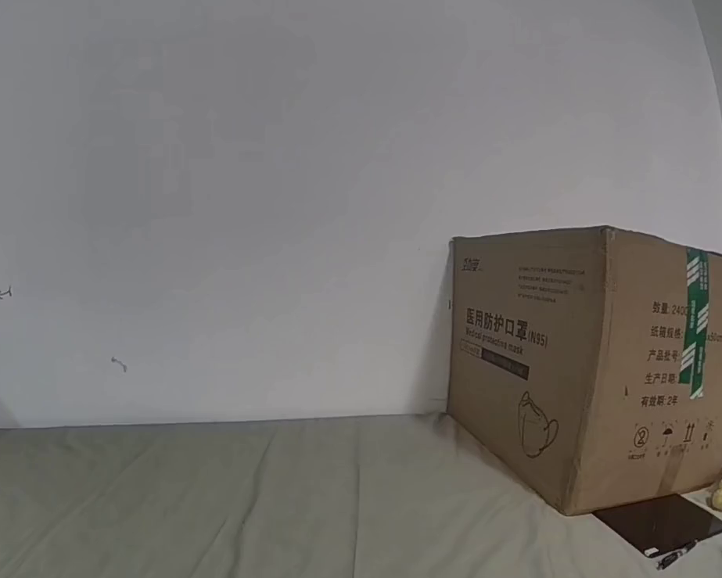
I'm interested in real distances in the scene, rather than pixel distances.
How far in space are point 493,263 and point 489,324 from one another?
0.464 ft

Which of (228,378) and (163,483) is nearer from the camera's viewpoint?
(163,483)

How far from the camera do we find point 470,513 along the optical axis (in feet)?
2.243

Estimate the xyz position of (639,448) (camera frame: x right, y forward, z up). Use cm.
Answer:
(53.6, 70.7, -25.5)

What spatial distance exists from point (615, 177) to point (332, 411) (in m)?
1.222

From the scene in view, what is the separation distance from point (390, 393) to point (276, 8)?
3.715ft

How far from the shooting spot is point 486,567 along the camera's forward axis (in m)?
0.528

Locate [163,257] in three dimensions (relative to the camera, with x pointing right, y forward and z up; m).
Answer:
(-0.498, 1.072, 0.096)

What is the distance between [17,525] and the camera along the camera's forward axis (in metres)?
0.497

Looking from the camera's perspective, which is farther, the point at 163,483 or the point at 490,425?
the point at 490,425

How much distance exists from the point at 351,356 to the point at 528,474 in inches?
22.16

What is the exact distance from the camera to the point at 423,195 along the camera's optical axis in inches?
48.41

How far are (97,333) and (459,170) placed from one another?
1.091 meters

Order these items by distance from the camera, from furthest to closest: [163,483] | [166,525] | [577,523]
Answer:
1. [163,483]
2. [577,523]
3. [166,525]

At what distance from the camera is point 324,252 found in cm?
117.3

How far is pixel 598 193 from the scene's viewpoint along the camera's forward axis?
136.9 cm

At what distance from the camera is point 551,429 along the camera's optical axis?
2.540ft

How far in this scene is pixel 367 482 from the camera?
2.561 ft

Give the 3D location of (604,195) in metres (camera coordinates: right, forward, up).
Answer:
(0.815, 1.374, 0.342)

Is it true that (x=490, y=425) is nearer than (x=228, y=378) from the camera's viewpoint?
Yes

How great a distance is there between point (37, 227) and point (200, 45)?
2.171ft

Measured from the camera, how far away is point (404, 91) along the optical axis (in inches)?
47.31

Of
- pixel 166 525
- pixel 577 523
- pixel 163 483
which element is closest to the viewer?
pixel 166 525
